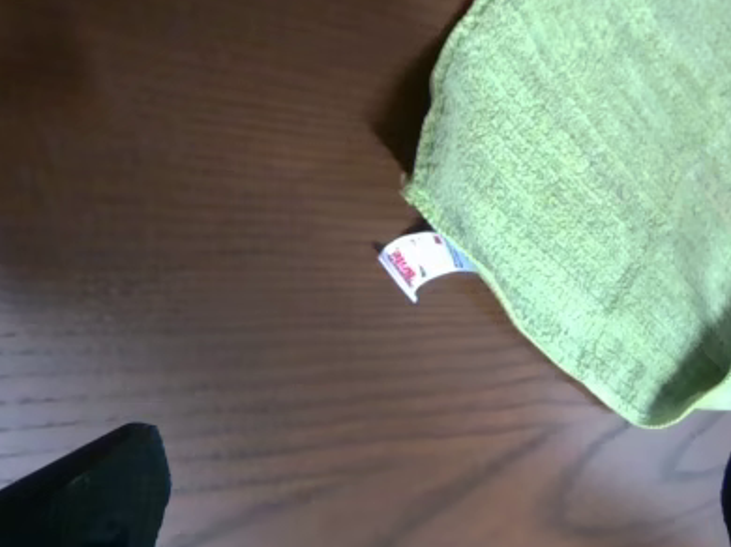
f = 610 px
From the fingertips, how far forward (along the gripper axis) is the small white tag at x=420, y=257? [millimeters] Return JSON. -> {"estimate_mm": 129}
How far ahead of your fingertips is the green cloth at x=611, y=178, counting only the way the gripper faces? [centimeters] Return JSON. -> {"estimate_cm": 19.5}
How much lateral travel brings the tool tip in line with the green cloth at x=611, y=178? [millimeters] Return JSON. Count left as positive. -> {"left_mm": -80}
